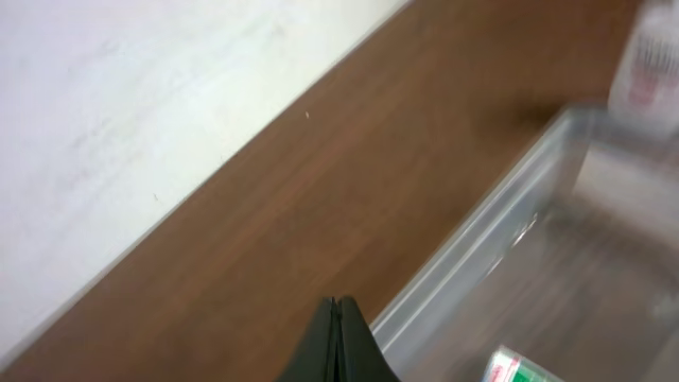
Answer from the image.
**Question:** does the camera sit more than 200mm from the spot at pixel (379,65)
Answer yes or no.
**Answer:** yes

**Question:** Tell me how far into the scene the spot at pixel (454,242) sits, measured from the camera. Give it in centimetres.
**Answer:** Roughly 23.3cm from the viewpoint.

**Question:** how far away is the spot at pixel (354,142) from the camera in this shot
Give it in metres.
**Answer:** 0.439m from the camera.

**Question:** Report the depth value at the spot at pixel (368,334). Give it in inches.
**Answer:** 2.8in or so.

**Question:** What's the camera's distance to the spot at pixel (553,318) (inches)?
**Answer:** About 10.4in from the camera.

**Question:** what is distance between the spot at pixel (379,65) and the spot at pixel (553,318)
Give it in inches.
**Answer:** Roughly 15.5in.

